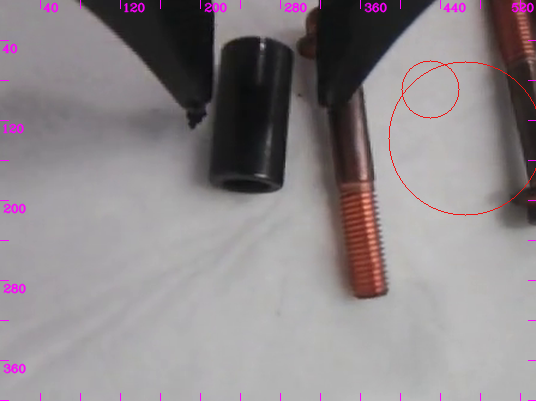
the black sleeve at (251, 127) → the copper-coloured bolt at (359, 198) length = 3.4 cm.
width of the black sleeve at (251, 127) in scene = 1.8 cm.
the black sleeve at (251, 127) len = 3.7 cm.
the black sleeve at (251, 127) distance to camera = 13.7 cm.
